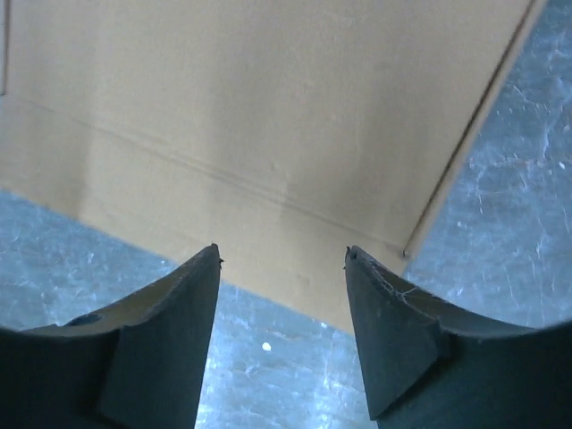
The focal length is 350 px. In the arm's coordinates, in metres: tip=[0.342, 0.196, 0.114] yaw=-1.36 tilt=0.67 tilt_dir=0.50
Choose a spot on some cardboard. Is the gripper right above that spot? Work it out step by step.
Cardboard: pixel (287, 133)
Where the gripper would land: (297, 230)
Gap right in the picture ≈ -0.004 m
Gap up in the picture ≈ 0.050 m
Picture right, in the arm's axes = (cos(yaw), sin(yaw)) = (cos(-1.36), sin(-1.36)) = (0.209, -0.978)
Picture up, in the arm's axes = (-sin(yaw), cos(yaw)) = (0.978, 0.209)
Move = gap right · picture right + gap up · picture up = -0.004 · (0.209, -0.978) + 0.050 · (0.978, 0.209) = (0.048, 0.014) m
Target = tip + move = (0.342, 0.196) + (0.048, 0.014) = (0.390, 0.210) m
Length of the move = √(0.048² + 0.014²) = 0.050 m
Lined up (within 0.02 m)? 0.050 ≥ 0.02, so no
